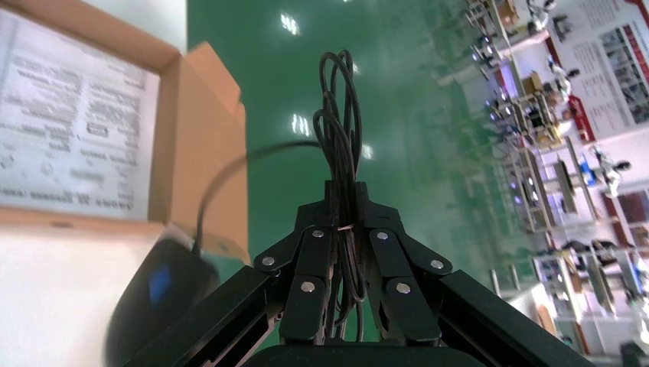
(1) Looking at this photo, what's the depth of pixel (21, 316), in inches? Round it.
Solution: 11 inches.
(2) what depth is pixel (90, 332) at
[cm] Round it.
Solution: 30 centimeters.
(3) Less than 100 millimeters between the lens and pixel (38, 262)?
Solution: Nope.
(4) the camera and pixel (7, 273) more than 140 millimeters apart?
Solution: Yep.
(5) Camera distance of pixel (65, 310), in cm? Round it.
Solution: 29 centimeters.
